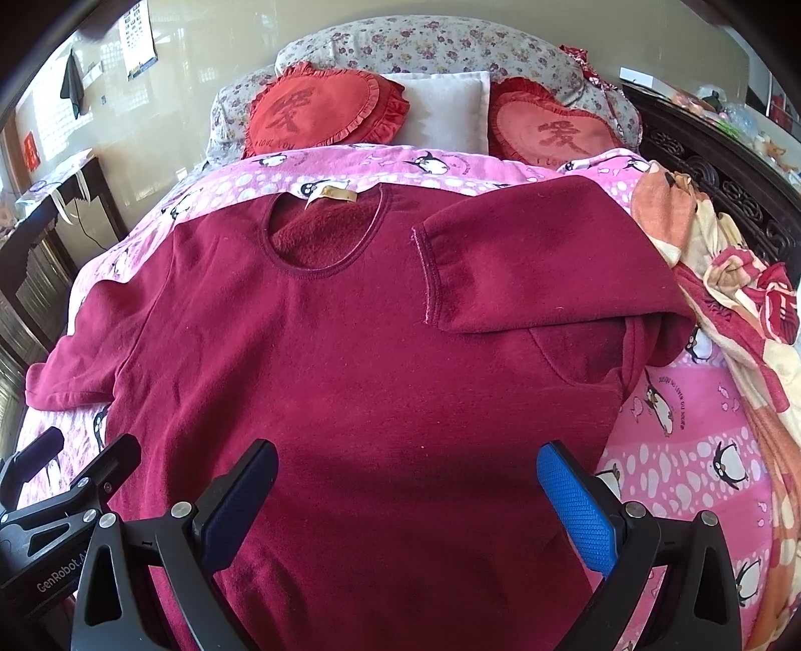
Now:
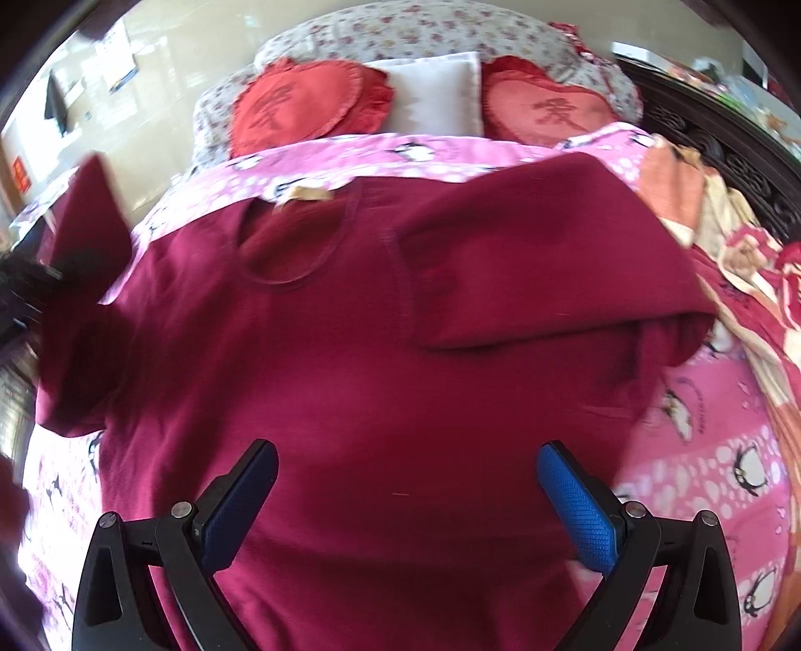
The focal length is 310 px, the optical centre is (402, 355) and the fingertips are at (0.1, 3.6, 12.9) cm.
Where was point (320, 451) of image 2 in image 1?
[337, 422]
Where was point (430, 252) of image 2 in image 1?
[447, 252]
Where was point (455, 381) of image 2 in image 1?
[465, 360]
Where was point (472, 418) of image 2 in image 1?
[480, 392]
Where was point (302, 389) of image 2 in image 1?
[325, 365]
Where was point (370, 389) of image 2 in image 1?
[389, 366]
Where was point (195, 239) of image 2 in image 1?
[225, 225]
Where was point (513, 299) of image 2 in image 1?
[518, 294]
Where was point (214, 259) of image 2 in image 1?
[244, 244]
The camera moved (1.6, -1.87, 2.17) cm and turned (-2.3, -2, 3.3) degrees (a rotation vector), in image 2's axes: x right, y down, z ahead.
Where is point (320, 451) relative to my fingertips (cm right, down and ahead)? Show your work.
Match in image 1: (337, 422)
Lens distortion: too large to triangulate
Estimated depth: about 14.5 cm
Right of the camera: about -4.1 cm
Down from the camera: about 4.8 cm
Offset = (right, down, depth) - fingertips = (-4.1, 4.8, 14.5) - (0.1, 3.6, 12.9) = (-4.2, 1.2, 1.6) cm
Between the fingers? maybe
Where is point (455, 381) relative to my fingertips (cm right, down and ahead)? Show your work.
Match in image 1: (465, 360)
Lens distortion: small
With the camera's turn undone = (465, 360) rotated by (2.3, 2, -3.3) degrees = (476, 344)
Parallax in y = 344 - 381 = -37 px
Pixels from centre = 344 - 355 = -11 px
Depth = (focal length * move down - pixels from centre * move ahead) / parallax = (310 * (-1.87) - (-11) * 2.17) / (-37) = (-579.7 - (-23.87)) / (-37) = -555.83 / (-37) = 15.0 cm
Right of the camera = (x - centre x) * depth / focal length = (455 - 402) * 15.0 / 310 = 2.6 cm
Down from the camera = (y - centre y) * depth / focal length = (381 - 355) * 15.0 / 310 = 1.3 cm
Offset = (right, down, depth) - fingertips = (2.6, 1.3, 15.0) - (0.1, 3.6, 12.9) = (2.5, -2.3, 2.1) cm
Between the fingers? no
